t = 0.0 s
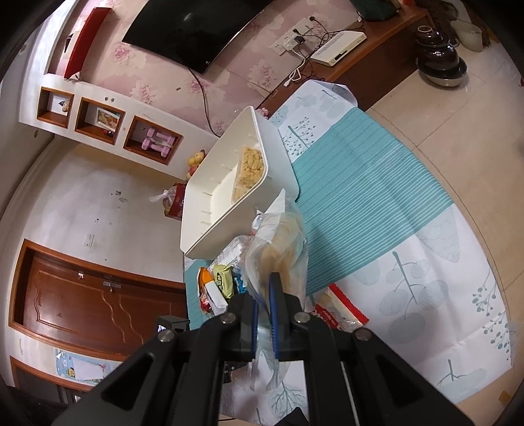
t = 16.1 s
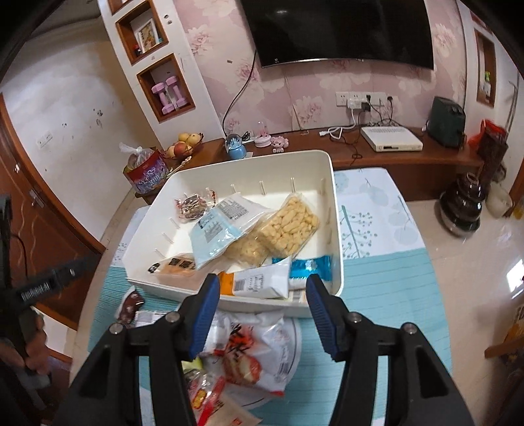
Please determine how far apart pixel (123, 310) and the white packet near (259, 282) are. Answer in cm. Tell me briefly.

I get 28.8 centimetres.

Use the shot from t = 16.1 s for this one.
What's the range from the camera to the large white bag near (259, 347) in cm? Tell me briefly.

It's 18.0 centimetres away.

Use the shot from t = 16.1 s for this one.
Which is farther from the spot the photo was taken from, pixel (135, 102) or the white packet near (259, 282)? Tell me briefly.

Pixel (135, 102).

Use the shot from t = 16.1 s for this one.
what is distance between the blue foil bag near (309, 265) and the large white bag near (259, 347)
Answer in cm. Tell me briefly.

Roughly 11.7 centimetres in a straight line.

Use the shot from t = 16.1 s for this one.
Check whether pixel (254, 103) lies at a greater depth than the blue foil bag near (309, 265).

yes

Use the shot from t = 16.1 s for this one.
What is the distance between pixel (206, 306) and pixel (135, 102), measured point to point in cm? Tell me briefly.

approx 302.0 centimetres

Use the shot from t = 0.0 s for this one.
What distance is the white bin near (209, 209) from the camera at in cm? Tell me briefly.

Its depth is about 57.8 centimetres.

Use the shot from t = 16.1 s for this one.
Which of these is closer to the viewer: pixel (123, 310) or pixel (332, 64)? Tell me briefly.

That would be pixel (123, 310).

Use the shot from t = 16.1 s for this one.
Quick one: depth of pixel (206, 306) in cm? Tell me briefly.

Depth: 9.2 centimetres.

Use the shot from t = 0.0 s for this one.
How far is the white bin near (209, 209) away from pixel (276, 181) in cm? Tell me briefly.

I'd say 34.3 centimetres.

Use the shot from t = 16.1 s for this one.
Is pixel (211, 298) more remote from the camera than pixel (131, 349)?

yes

